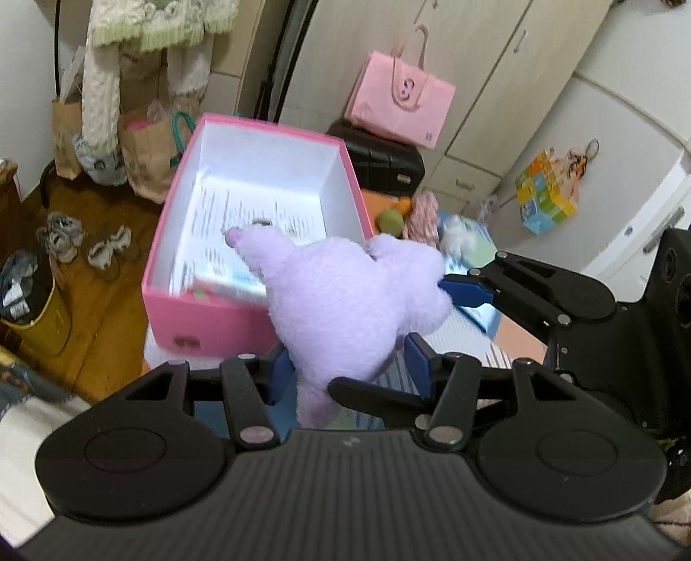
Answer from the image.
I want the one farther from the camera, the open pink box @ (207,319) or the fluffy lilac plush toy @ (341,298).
The open pink box.
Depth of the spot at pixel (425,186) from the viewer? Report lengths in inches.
53.6 inches.
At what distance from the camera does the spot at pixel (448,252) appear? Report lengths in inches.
20.1 inches.
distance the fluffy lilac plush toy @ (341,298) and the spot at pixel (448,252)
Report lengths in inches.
16.3 inches.
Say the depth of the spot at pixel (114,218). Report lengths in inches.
40.7 inches.
